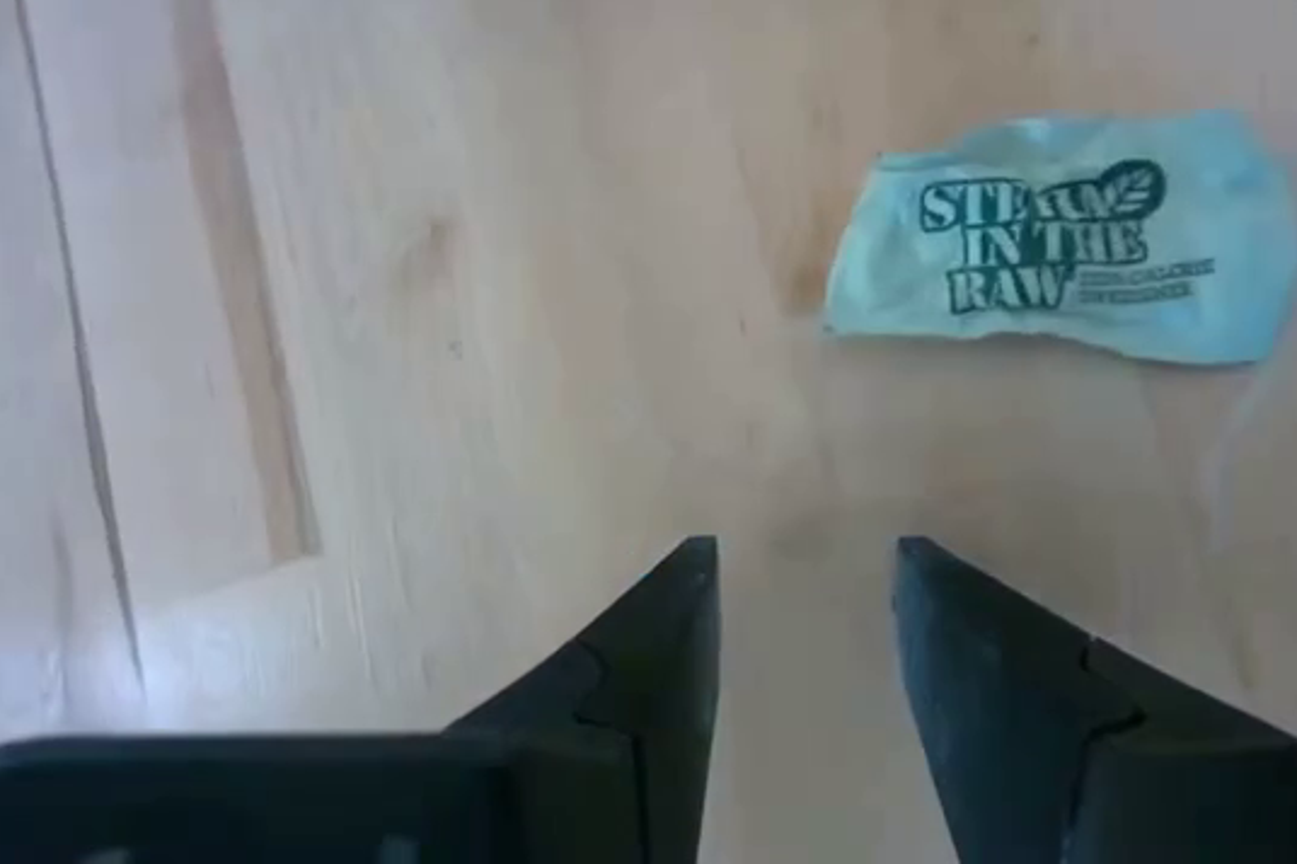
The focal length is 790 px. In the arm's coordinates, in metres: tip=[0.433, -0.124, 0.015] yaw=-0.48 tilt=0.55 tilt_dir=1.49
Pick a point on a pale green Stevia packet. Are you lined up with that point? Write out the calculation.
Pale green Stevia packet: pixel (1094, 231)
Going straight down, the gripper lands at: (810, 571)
Error right in the image ≈ 0.040 m
Error up in the image ≈ 0.044 m
Image right, in the arm's axes = (cos(yaw), sin(yaw)) = (cos(-0.48), sin(-0.48)) = (0.887, -0.462)
Image up, in the arm's axes = (-sin(yaw), cos(yaw)) = (0.462, 0.887)
Move = error right × image right + error up × image up = 0.040 × (0.887, -0.462) + 0.044 × (0.462, 0.887) = (0.056, 0.021) m
Target = tip + move = (0.433, -0.124) + (0.056, 0.021) = (0.489, -0.103) m
Distance to move = √(0.056² + 0.021²) = 0.060 m
Lined up (within 0.02 m)? 0.060 ≥ 0.02, so no
